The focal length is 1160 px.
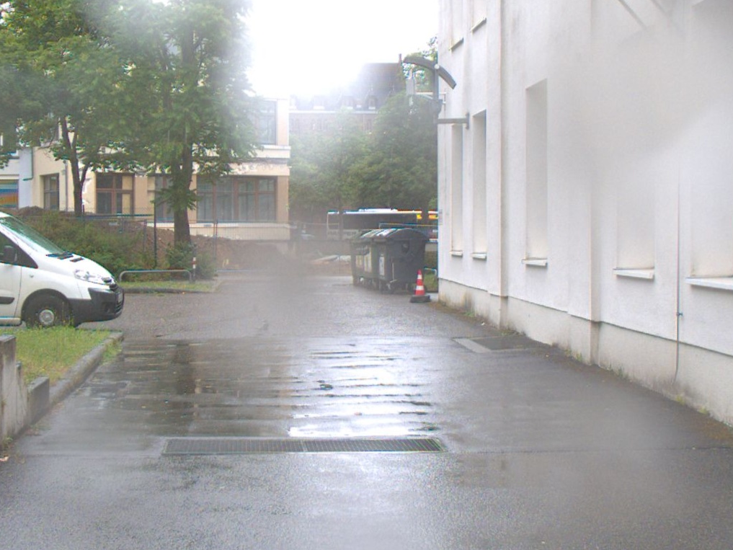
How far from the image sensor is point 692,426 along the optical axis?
958 cm

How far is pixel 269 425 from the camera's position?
9.77 m

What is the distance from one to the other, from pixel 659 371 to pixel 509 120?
6.77m

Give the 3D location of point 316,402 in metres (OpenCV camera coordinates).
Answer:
(-0.49, 1.16, 11.14)

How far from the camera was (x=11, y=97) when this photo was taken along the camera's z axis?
32737 millimetres

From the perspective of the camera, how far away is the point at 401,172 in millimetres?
74832

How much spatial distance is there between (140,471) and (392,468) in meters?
1.68

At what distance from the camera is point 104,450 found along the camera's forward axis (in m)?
8.37

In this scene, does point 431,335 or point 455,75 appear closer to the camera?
point 431,335

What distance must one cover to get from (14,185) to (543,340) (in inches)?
2131

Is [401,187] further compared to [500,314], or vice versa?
[401,187]

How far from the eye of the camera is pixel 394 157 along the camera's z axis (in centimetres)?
7545

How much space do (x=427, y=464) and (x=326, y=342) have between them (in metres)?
7.81

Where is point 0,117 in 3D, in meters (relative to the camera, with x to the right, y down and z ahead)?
(-10.53, -4.31, 32.69)

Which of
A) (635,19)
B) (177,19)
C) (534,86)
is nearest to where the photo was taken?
(635,19)

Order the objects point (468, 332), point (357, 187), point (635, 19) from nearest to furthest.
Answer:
point (635, 19)
point (468, 332)
point (357, 187)

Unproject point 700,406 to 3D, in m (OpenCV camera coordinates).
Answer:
(2.86, 1.07, 10.34)

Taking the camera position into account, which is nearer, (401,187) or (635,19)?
(635,19)

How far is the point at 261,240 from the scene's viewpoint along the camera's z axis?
216ft

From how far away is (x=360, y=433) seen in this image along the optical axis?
936 cm

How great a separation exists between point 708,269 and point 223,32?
75.0 ft

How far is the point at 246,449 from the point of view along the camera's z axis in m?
8.60

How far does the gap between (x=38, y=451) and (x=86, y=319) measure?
344 inches
